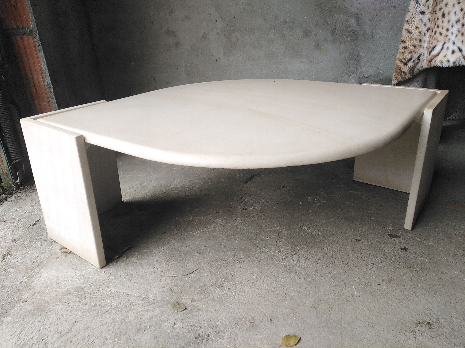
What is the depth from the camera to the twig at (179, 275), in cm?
96.0
